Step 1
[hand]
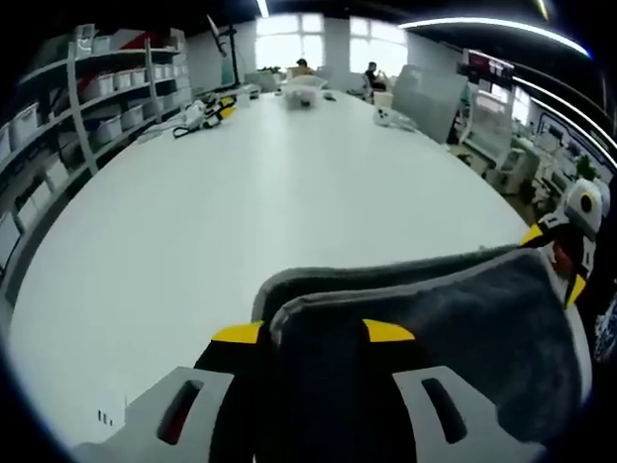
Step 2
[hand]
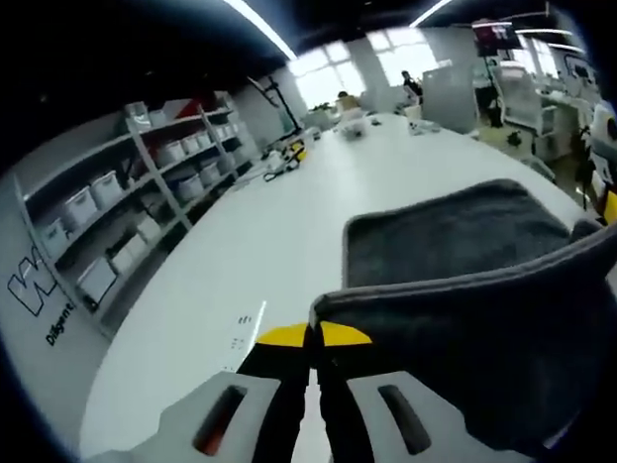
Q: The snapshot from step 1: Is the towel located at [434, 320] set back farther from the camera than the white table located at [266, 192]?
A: no
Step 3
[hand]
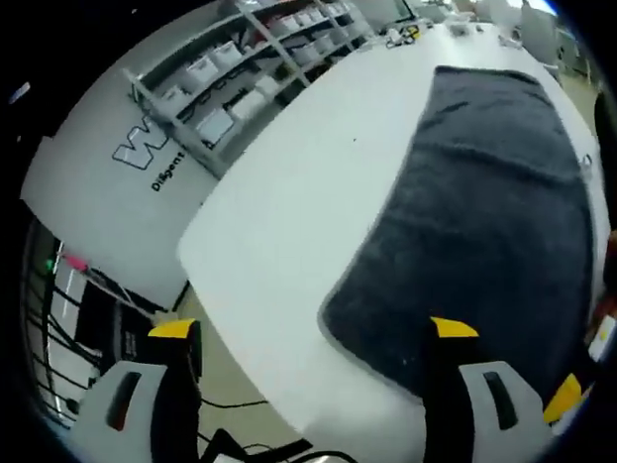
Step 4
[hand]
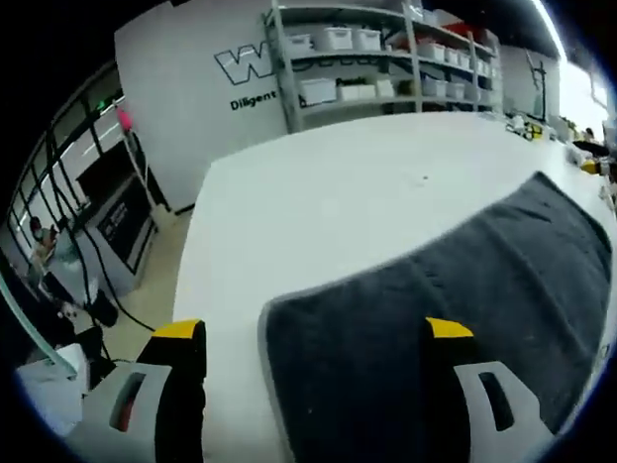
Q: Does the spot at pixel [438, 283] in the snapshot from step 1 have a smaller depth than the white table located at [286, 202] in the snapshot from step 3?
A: yes
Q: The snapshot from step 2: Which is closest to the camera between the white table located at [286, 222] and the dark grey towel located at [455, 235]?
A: the dark grey towel
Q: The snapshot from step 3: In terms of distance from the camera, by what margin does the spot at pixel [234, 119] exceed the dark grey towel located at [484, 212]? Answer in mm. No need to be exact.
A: 2014 mm
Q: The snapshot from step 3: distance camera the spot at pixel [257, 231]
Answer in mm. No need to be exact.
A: 442 mm
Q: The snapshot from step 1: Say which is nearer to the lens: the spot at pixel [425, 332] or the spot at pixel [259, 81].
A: the spot at pixel [425, 332]
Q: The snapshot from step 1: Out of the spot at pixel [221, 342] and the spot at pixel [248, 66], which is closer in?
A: the spot at pixel [221, 342]
